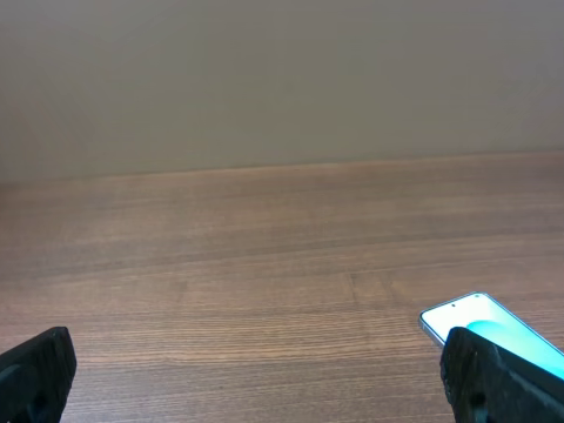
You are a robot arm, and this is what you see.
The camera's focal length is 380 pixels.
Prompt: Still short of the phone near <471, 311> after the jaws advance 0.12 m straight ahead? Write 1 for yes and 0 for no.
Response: 1

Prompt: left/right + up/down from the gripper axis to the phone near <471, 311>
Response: 6.8 in right and 5.5 in down

